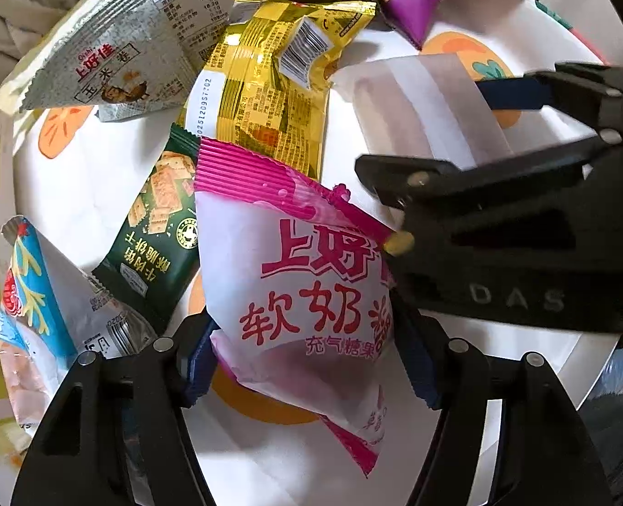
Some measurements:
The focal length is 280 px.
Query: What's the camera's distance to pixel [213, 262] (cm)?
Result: I'd say 8.1 centimetres.
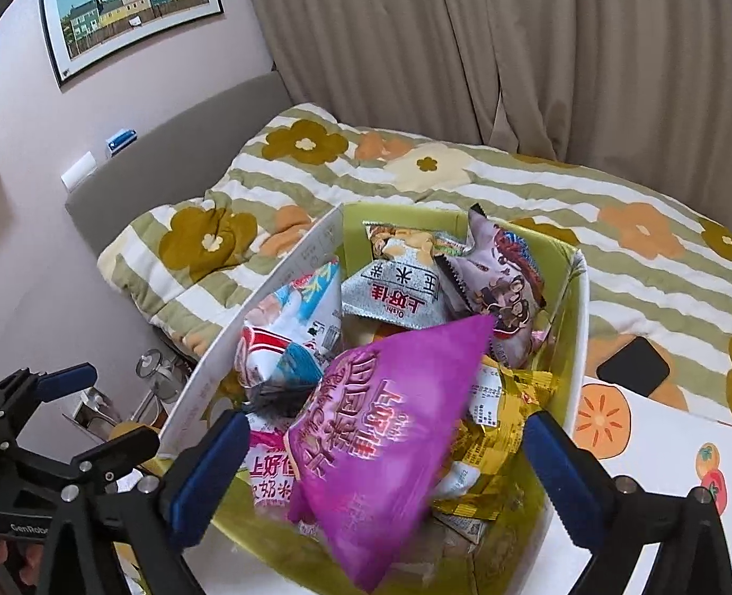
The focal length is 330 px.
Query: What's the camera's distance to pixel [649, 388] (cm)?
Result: I'd say 40.8 centimetres.
